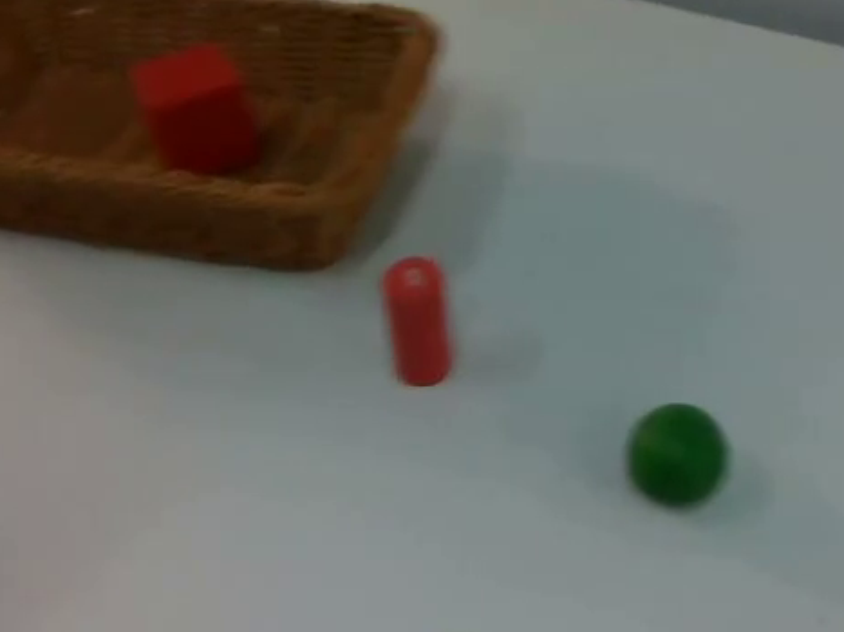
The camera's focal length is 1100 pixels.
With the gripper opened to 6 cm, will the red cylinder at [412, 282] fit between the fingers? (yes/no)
yes
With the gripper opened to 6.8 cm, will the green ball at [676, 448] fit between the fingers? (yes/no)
yes
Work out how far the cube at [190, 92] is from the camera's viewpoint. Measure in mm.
about 575 mm
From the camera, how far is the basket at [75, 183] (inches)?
about 21.2 in
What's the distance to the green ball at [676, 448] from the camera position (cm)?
about 45.8 cm
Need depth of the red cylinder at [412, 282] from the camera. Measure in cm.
about 48.9 cm
